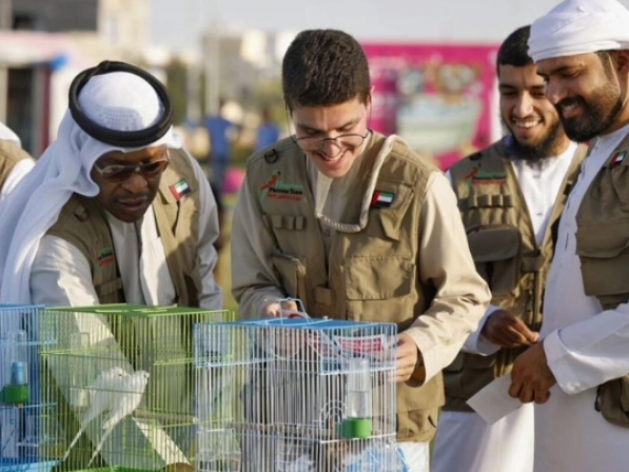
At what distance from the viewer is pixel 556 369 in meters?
4.88

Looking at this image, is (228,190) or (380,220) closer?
(380,220)

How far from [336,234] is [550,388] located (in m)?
0.93

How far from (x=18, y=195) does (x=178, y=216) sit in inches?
24.8

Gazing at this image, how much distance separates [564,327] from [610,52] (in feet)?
3.16

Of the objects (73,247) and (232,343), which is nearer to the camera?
(232,343)

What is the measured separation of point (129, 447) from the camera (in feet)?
14.6

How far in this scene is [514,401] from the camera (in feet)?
17.0

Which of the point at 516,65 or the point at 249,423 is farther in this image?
the point at 516,65

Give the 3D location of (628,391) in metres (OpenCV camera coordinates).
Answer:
(1.05, 0.52, 4.83)

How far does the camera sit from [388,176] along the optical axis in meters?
4.85

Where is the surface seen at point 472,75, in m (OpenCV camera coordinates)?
(3.57, -3.63, 32.56)

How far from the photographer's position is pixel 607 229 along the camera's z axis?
4828 millimetres

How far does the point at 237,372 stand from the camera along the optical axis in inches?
164

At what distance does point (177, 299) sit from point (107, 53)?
35.7m

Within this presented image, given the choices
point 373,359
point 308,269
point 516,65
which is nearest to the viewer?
point 373,359

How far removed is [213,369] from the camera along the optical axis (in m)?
4.17

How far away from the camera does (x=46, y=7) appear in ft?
189

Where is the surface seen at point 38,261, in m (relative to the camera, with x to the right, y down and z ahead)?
(-0.96, 0.09, 5.07)

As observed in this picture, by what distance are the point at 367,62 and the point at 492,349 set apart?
5.46 ft

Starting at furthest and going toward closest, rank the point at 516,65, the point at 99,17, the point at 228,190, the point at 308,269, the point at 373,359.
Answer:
1. the point at 99,17
2. the point at 228,190
3. the point at 516,65
4. the point at 308,269
5. the point at 373,359

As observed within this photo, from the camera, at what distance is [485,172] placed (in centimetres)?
634

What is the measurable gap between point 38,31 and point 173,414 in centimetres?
5579
